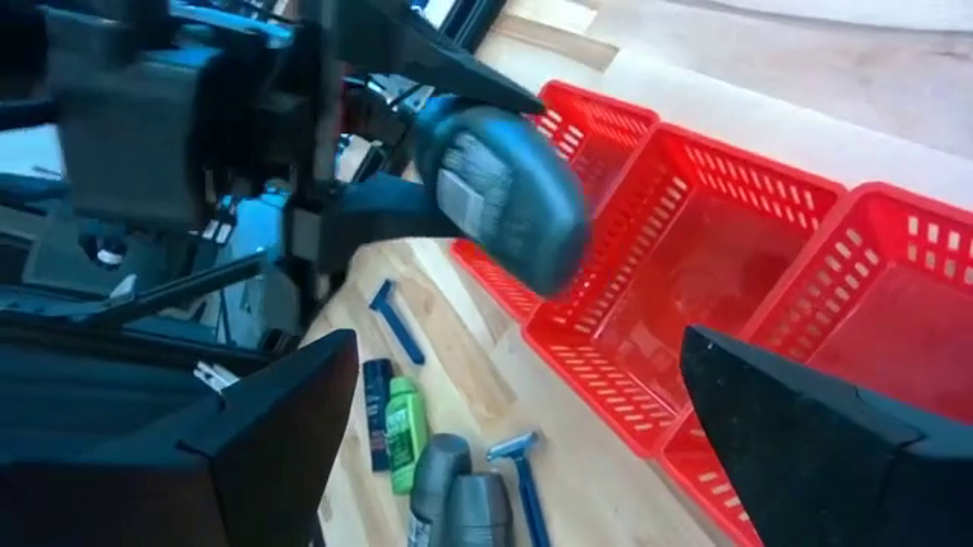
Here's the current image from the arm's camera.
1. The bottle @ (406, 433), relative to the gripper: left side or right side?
left
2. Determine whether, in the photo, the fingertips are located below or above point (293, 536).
above
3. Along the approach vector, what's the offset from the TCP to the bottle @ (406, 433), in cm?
approximately 25.0 centimetres
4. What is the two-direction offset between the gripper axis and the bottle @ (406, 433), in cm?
left 7.6 centimetres, down 22.2 centimetres
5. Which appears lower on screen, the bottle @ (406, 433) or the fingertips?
the bottle @ (406, 433)
